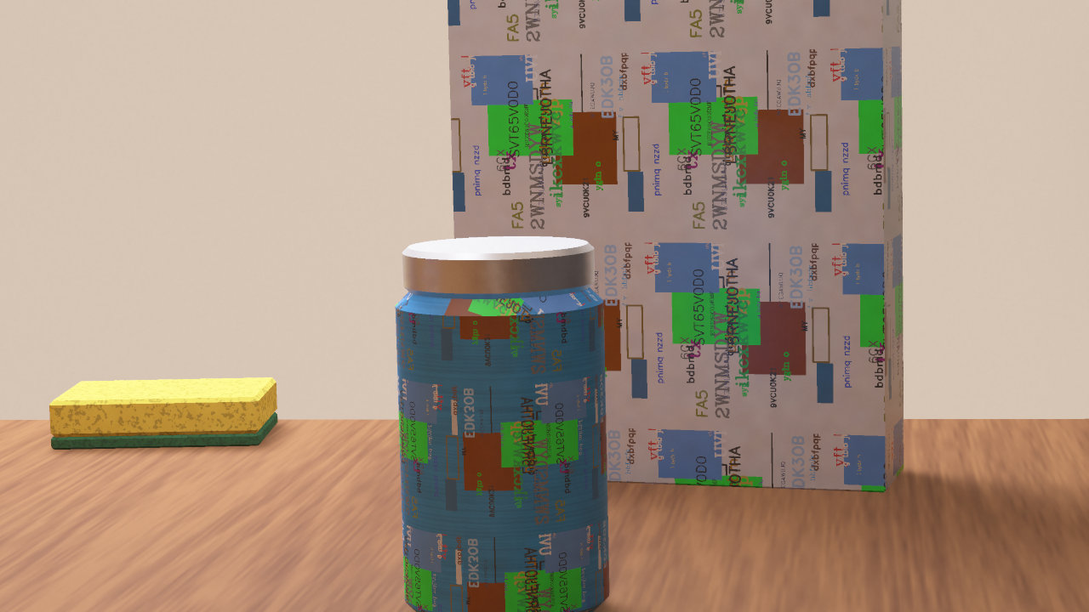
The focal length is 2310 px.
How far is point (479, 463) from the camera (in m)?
0.76
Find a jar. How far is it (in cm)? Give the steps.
Pixel: (503, 426)
Endpoints: (399, 427), (605, 422)
Apparent size = √((605 − 399)² + (427 − 422)²) = 206 px
Real size ≈ 6.9 cm
Distance from the camera = focal length × real size ÷ apparent size = 2310 × 6.9 ÷ 206 = 77.4 cm
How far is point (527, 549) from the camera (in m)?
0.76
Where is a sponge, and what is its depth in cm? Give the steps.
Pixel: (164, 413)
Endpoints: (49, 415), (274, 411)
Apparent size = √((274 − 49)² + (415 − 411)²) = 225 px
Real size ≈ 11.0 cm
Distance from the camera = focal length × real size ÷ apparent size = 2310 × 11.0 ÷ 225 = 112.9 cm
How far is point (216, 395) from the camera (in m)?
1.14
